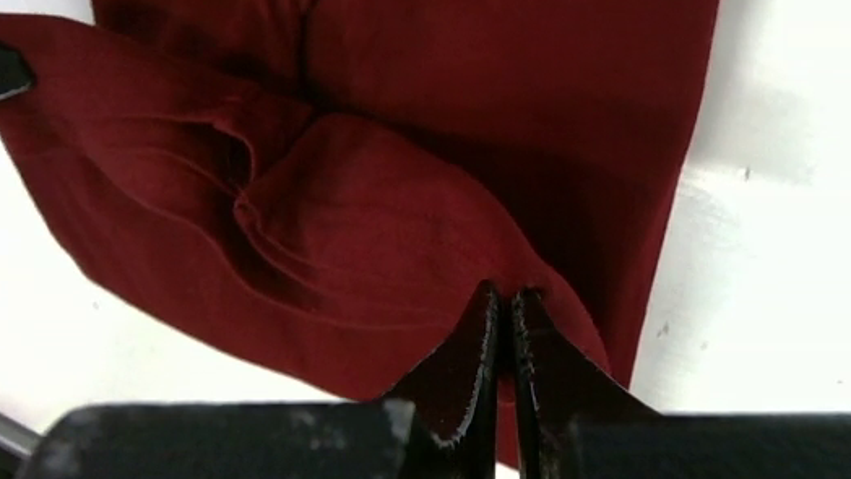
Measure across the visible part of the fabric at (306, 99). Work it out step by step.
Real size ≈ 21.1 cm
Edge pixels: (12, 99), (699, 99)
Apparent size = 699 - 12 = 687 px
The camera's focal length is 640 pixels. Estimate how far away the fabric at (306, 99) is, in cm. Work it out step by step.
Depth = focal length · real size / apparent size = 640 · 21.1 / 687 = 19.7 cm
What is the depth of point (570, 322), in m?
0.17
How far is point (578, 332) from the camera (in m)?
0.17
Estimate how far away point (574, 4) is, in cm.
18.1
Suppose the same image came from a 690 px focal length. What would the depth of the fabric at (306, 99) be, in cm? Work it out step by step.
Depth = focal length · real size / apparent size = 690 · 21.1 / 687 = 21.2 cm
